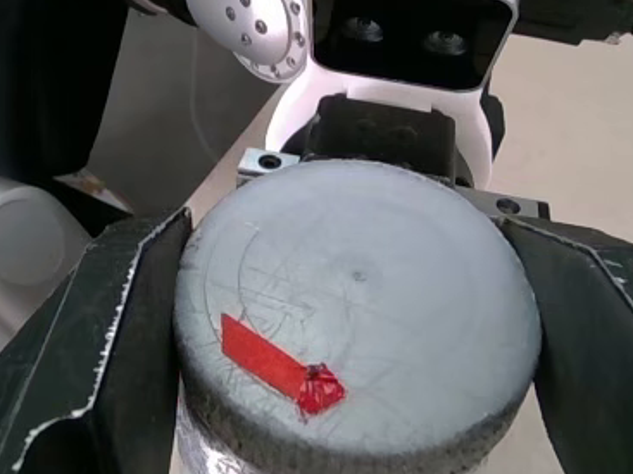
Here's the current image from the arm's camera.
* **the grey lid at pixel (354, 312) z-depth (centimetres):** 8.4
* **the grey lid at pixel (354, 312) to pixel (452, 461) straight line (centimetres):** 2.0
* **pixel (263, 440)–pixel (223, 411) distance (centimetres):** 0.6
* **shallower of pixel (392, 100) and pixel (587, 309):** pixel (587, 309)
